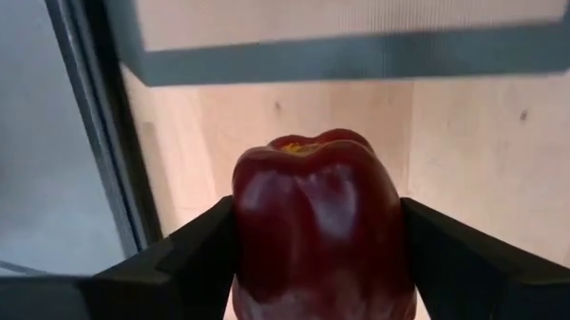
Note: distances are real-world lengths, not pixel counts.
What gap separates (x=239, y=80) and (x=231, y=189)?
0.084 m

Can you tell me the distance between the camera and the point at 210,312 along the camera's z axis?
76 mm

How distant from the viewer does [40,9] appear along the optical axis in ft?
0.754

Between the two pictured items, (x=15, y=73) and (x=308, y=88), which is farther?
(x=15, y=73)

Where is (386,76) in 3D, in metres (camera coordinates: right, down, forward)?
(0.058, -0.048, 0.173)

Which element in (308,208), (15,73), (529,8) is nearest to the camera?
(308,208)

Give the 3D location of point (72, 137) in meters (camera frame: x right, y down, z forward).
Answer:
(-0.186, -0.020, 0.271)

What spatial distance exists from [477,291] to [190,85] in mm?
204

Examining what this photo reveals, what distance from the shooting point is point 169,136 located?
239mm

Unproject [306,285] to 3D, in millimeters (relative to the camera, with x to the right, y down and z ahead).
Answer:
(6, 34, 83)

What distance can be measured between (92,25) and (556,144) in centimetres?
29.5

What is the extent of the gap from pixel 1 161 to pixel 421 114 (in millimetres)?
408

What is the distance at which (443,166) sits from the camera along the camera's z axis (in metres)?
0.180

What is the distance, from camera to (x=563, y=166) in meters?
0.159

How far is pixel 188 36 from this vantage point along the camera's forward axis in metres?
0.205

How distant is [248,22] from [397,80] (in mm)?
96

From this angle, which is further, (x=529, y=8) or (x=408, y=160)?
(x=408, y=160)

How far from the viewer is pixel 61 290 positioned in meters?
0.036

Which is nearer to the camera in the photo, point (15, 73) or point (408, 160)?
point (408, 160)

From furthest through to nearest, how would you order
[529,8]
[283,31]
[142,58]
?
1. [142,58]
2. [283,31]
3. [529,8]

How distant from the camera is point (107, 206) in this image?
11.60 inches

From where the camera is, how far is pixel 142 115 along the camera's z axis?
0.240 meters

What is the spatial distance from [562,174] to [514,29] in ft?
0.268
